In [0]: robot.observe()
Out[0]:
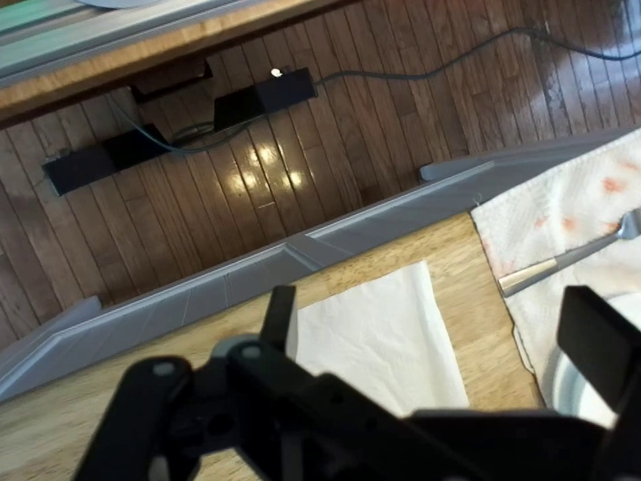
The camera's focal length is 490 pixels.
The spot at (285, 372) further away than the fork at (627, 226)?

No

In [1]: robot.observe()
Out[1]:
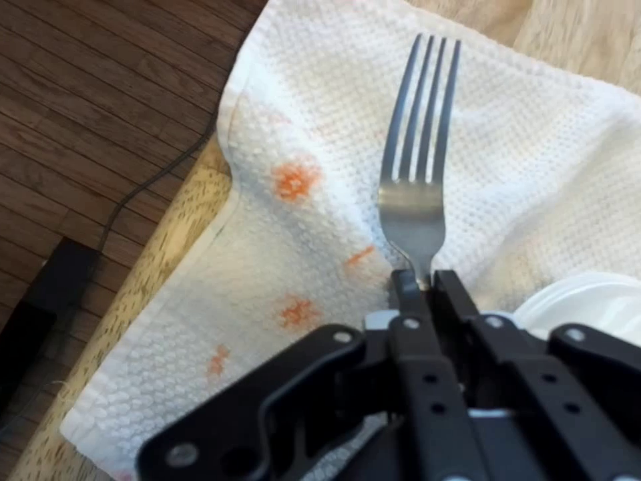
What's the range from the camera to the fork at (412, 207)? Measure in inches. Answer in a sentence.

The depth at the fork at (412, 207) is 8.5 inches.

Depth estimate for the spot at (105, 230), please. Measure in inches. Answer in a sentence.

Seen from the camera, the spot at (105, 230) lies at a depth of 43.6 inches.

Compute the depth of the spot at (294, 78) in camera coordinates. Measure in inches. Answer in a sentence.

The z-distance from the camera to the spot at (294, 78) is 9.1 inches.

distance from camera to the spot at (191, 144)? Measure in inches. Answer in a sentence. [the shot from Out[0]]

The spot at (191, 144) sits 49.6 inches from the camera.

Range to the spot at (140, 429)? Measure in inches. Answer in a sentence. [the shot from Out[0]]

Looking through the camera, the spot at (140, 429) is about 3.6 inches away.

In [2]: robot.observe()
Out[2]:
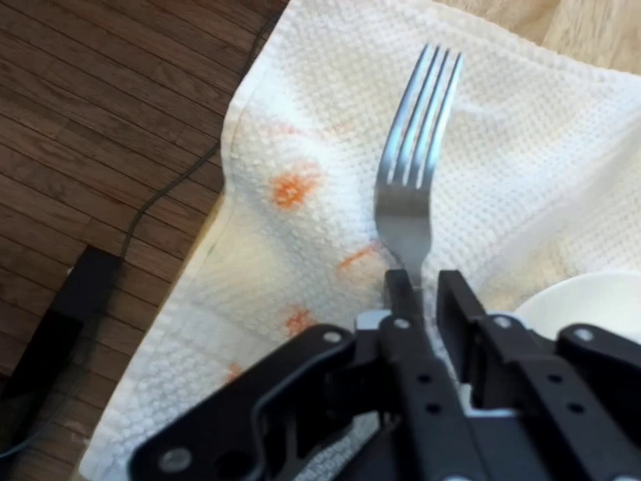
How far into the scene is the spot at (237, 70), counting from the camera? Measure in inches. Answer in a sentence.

The distance between the camera and the spot at (237, 70) comes out to 48.9 inches.

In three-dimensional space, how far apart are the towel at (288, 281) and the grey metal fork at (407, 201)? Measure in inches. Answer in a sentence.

A string stretched from the towel at (288, 281) to the grey metal fork at (407, 201) would measure 2.4 inches.

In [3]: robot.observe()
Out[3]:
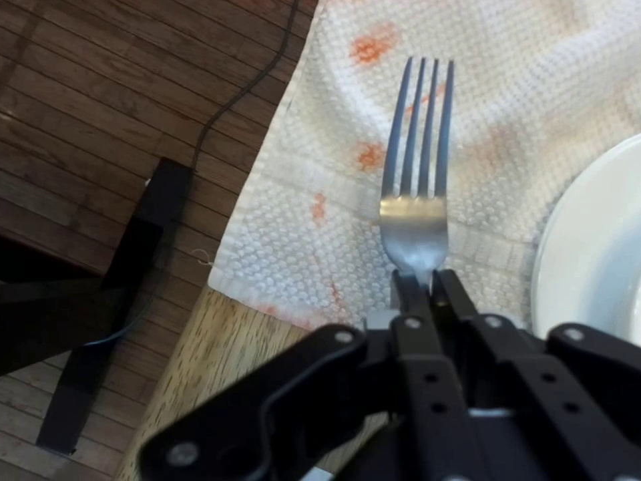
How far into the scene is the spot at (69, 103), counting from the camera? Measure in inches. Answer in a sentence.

The camera sees the spot at (69, 103) at a depth of 45.8 inches.

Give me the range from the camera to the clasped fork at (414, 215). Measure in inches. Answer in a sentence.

The clasped fork at (414, 215) is at a depth of 7.5 inches.

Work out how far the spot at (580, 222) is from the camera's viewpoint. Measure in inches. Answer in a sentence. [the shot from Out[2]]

From where the picture was taken, the spot at (580, 222) is about 9.4 inches away.

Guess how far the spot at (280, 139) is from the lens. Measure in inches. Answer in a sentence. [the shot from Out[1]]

The depth of the spot at (280, 139) is 8.5 inches.

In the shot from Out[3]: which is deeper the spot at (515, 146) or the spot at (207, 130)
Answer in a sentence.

Of the two, the spot at (515, 146) and the spot at (207, 130), the farther is the spot at (207, 130).

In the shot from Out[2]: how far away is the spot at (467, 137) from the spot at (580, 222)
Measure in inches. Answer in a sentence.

The estimated distance from the spot at (467, 137) to the spot at (580, 222) is 2.8 inches.

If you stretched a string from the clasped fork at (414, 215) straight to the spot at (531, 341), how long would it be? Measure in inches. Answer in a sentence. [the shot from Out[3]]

The distance from the clasped fork at (414, 215) to the spot at (531, 341) is 3.1 inches.

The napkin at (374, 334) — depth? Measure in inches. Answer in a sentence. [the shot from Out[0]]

The depth at the napkin at (374, 334) is 16.6 inches.

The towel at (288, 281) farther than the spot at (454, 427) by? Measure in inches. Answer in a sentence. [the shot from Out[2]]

Relative to the spot at (454, 427), the towel at (288, 281) is further back by 5.2 inches.

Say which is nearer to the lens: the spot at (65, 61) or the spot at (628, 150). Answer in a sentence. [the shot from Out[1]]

Looking at the spot at (65, 61) and the spot at (628, 150), the camera sits closer to the spot at (628, 150).

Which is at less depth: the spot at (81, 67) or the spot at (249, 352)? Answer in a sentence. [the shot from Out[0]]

Of the spot at (81, 67) and the spot at (249, 352), the one in front from the camera's view is the spot at (249, 352).

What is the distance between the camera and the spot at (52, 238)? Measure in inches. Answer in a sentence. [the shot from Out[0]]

The z-distance from the camera to the spot at (52, 238) is 48.0 inches.

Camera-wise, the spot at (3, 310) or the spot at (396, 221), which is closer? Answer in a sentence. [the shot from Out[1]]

From the camera's viewpoint, the closer of the spot at (3, 310) and the spot at (396, 221) is the spot at (396, 221).

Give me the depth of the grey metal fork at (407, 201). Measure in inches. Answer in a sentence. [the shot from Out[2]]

Seen from the camera, the grey metal fork at (407, 201) lies at a depth of 8.1 inches.

